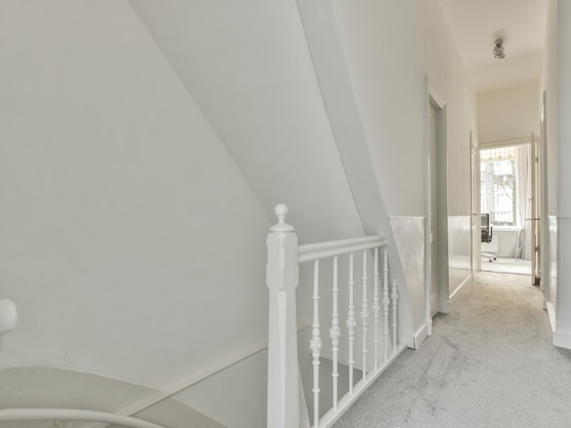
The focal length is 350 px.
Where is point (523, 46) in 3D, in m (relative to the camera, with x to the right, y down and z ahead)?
(2.66, -1.87, 3.85)

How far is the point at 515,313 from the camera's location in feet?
10.1

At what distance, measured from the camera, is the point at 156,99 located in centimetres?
176

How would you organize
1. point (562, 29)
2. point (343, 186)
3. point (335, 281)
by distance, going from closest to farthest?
point (335, 281)
point (343, 186)
point (562, 29)

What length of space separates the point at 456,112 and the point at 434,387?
3.02 m

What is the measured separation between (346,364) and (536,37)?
12.8 feet

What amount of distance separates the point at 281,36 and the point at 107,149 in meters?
0.93

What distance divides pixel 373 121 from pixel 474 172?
3.82 m

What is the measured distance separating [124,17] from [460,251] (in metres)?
3.79

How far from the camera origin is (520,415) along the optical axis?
5.06 feet

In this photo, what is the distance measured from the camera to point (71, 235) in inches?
57.3

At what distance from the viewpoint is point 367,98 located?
1.72 metres

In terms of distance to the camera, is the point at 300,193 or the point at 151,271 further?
the point at 300,193

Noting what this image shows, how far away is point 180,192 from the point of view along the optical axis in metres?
1.88

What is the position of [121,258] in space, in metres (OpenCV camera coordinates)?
(-0.76, 0.21, 1.62)

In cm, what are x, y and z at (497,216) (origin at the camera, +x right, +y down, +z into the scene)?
(479, 5, 777)

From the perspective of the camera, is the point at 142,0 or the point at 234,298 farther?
the point at 234,298

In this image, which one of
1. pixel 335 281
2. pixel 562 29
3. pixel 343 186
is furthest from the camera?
pixel 562 29

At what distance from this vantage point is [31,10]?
134 centimetres

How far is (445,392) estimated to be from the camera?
5.69 feet

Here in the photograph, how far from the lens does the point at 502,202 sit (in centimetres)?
771

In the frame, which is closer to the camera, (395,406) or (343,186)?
(395,406)

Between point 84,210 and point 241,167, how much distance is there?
3.14 feet
